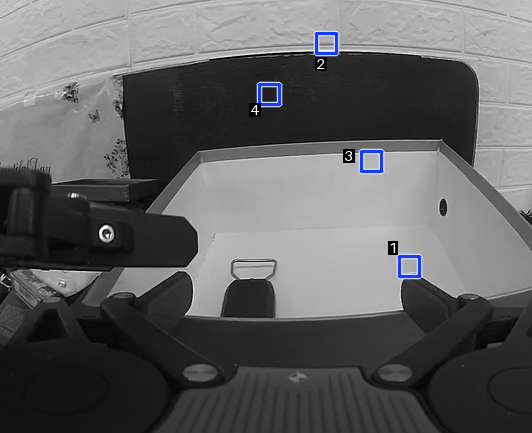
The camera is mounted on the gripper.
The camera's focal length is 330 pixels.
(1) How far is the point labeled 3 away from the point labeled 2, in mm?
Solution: 175
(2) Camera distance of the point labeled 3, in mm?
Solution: 373
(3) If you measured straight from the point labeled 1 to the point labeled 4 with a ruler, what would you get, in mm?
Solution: 265
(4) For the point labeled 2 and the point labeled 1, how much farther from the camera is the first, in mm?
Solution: 54
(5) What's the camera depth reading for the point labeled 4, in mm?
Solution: 392
